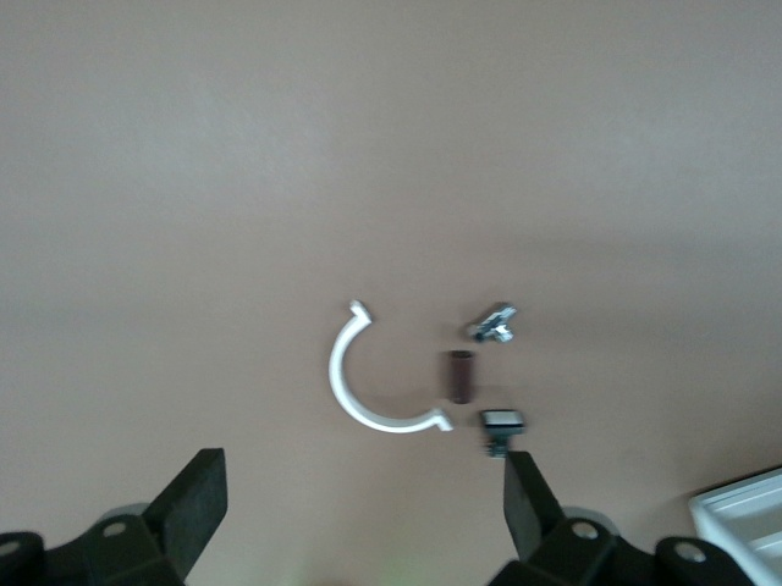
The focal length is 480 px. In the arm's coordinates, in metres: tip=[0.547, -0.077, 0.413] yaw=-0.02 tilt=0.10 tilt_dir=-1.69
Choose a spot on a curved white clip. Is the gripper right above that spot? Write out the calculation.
Curved white clip: pixel (433, 418)
Where the gripper would land: (389, 284)
Gap right in the picture ≈ 0.051 m
Gap up in the picture ≈ -0.169 m
Picture right, in the arm's axes = (cos(yaw), sin(yaw)) = (cos(-0.02), sin(-0.02)) = (1.000, -0.020)
Picture up, in the arm's axes = (-sin(yaw), cos(yaw)) = (0.020, 1.000)
Move = gap right × picture right + gap up × picture up = 0.051 × (1.000, -0.020) + (-0.169) × (0.020, 1.000) = (0.048, -0.170) m
Goal = tip + move = (0.547, -0.077) + (0.048, -0.170) = (0.595, -0.247) m
Distance to move = √(0.048² + (-0.170)²) = 0.177 m
Lined up (within 0.02 m)? 0.177 ≥ 0.02, so no
